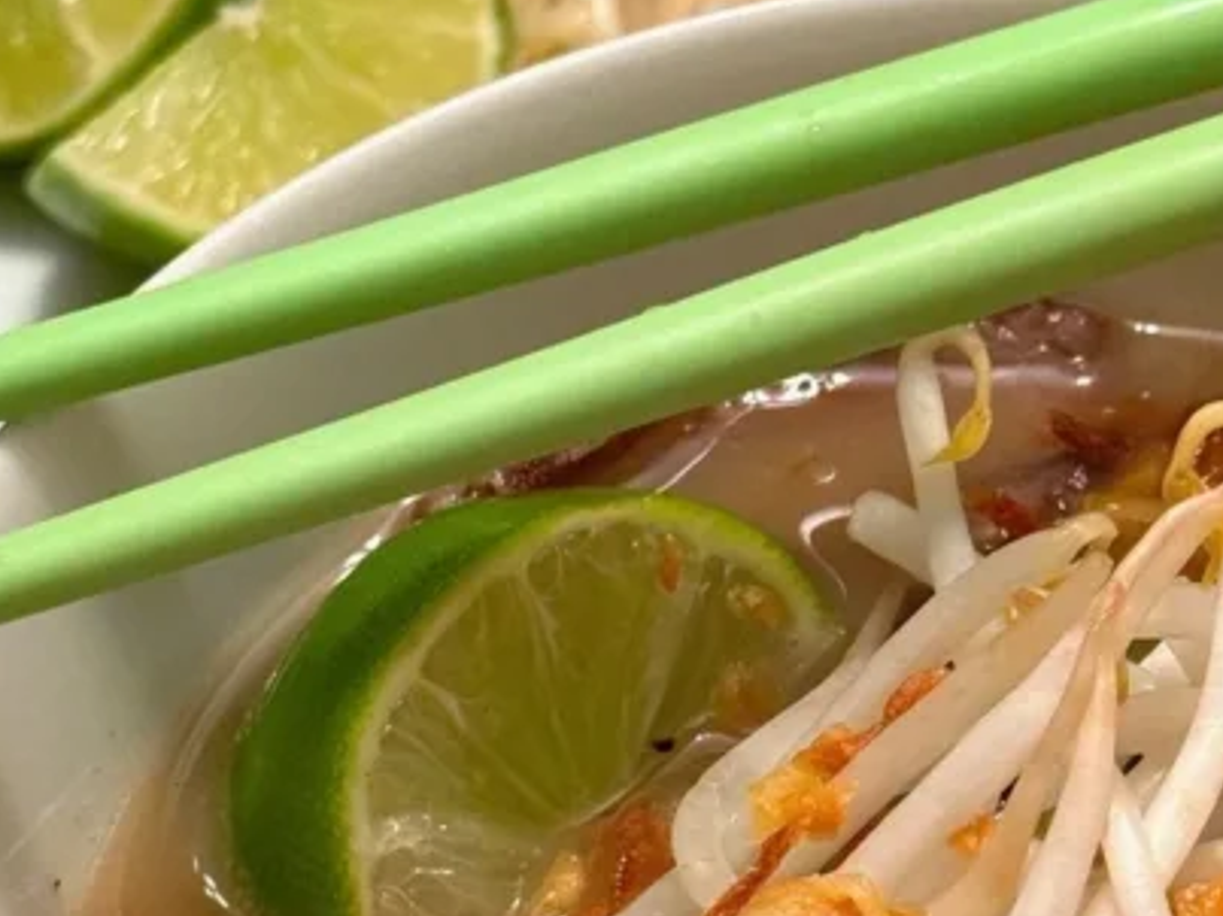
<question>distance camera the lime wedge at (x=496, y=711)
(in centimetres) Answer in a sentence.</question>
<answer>The estimated depth of the lime wedge at (x=496, y=711) from the camera is 36 cm.</answer>
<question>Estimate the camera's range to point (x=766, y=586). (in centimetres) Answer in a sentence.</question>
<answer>Relative to the camera, point (x=766, y=586) sits at a depth of 37 cm.</answer>
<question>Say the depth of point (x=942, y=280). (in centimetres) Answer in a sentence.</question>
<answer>The estimated depth of point (x=942, y=280) from the camera is 33 cm.</answer>
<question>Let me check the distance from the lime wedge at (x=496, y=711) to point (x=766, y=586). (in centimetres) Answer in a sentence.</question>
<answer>The actual distance between the lime wedge at (x=496, y=711) and point (x=766, y=586) is close to 3 cm.</answer>
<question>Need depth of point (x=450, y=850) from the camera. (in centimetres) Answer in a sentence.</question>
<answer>The depth at point (x=450, y=850) is 36 cm.</answer>
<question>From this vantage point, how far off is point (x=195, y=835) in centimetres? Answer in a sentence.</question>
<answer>As far as I can tell, point (x=195, y=835) is 36 cm from the camera.</answer>
